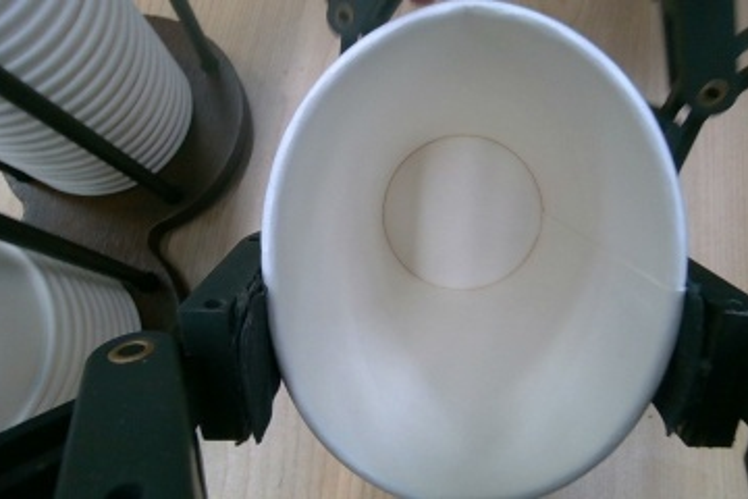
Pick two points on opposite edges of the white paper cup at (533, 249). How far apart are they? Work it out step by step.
Physical span ≈ 6.7 cm
Opposite edges: (264, 249), (684, 249)
Apparent span = 684 − 264 = 420 px
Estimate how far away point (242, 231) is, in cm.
19.7
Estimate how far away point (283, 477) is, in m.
0.173
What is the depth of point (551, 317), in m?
0.093
